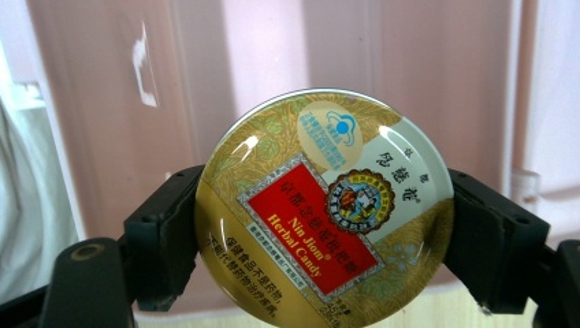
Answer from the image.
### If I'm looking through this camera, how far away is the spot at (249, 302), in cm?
7.6 cm

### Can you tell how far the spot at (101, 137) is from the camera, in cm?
22.0 cm

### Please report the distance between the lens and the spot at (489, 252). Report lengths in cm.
6.5 cm

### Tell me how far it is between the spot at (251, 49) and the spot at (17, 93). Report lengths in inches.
7.1 in

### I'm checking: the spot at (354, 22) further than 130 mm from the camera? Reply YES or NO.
YES

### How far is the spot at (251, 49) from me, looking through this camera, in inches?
8.4 in

